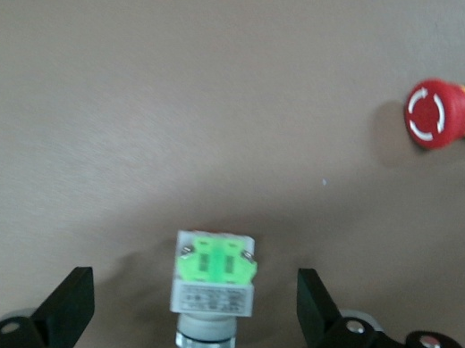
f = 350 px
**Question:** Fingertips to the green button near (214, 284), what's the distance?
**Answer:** Approximately 9 millimeters.

